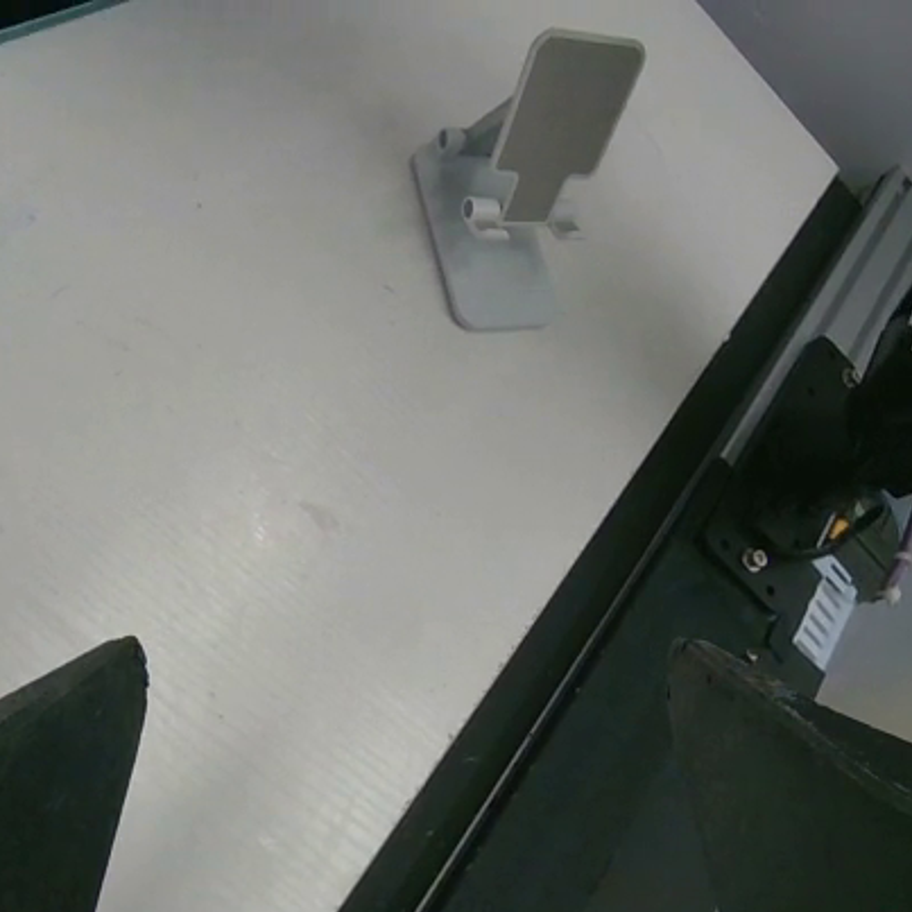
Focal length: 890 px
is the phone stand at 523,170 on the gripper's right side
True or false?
true
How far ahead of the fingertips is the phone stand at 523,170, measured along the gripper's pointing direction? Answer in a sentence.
Looking down the gripper's axis, the fingertips are behind the phone stand at 523,170 by 339 millimetres.
